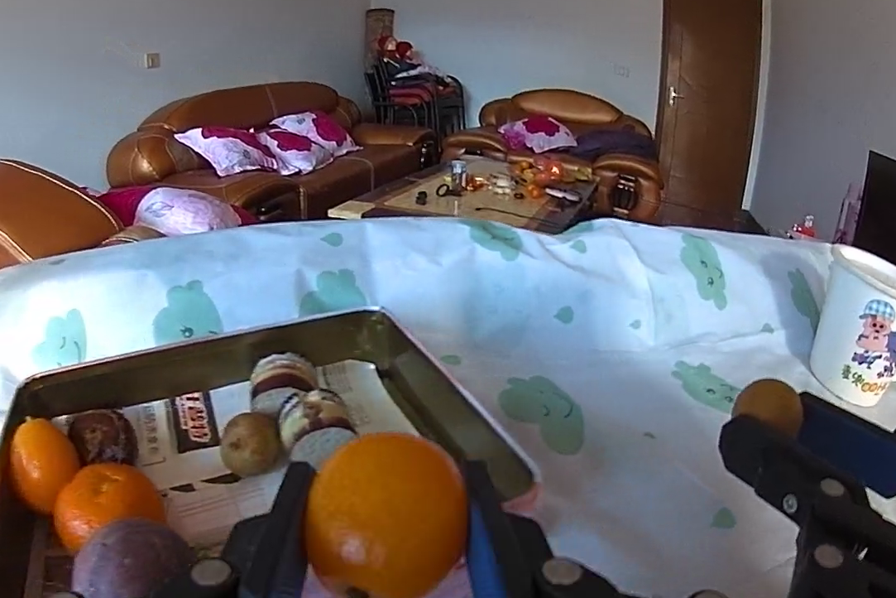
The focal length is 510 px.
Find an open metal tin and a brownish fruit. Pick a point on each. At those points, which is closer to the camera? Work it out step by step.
Open metal tin: pixel (252, 335), depth ~ 25.2 cm
Brownish fruit: pixel (250, 443), depth ~ 21.4 cm
Comparison: 21.4 < 25.2
Closer: brownish fruit
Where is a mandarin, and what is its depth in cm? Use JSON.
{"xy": [107, 503], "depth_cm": 16.1}
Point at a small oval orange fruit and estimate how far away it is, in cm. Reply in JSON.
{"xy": [41, 466], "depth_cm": 17.0}
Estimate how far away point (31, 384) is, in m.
0.206
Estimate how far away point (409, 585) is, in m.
0.093
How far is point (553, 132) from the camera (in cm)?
316.8
